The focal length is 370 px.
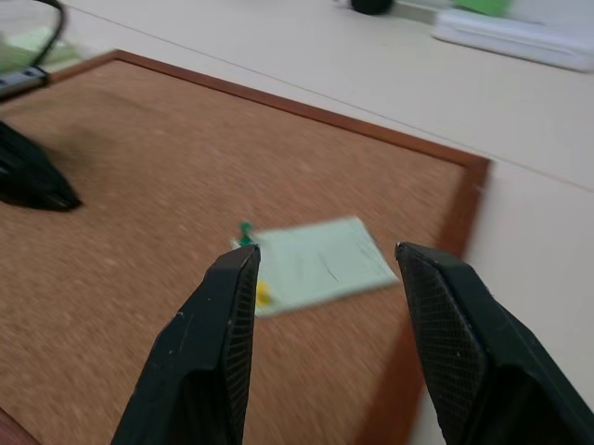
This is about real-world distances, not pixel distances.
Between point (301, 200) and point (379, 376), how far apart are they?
114mm

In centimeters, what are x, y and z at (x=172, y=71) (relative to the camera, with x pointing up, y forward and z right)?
(15.1, 36.2, -11.9)

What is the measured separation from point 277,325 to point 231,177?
0.372ft

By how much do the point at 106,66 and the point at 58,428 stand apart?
13.74 inches

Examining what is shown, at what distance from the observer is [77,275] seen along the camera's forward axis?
0.183 meters

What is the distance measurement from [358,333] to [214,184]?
0.131 m

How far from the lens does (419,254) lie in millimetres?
89

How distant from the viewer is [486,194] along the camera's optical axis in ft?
0.844

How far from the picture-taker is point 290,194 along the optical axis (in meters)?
0.234

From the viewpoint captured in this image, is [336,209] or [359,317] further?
[336,209]

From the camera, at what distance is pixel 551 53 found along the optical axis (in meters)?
0.424

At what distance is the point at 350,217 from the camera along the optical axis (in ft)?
0.724

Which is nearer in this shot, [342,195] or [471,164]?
[342,195]

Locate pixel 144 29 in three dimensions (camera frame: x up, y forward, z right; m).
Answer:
(0.261, 0.486, -0.198)

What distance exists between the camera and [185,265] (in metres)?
0.190

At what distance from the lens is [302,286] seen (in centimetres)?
18.3

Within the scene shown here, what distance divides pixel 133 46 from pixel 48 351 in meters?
0.403

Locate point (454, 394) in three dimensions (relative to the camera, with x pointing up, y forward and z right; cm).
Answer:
(-3.2, 6.8, 3.0)

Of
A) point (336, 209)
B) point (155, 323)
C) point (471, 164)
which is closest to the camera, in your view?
point (155, 323)

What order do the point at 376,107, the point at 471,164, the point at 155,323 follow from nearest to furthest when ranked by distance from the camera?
the point at 155,323 → the point at 471,164 → the point at 376,107

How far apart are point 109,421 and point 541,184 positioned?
30.3 cm

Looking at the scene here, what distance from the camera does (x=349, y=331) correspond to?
6.60 inches
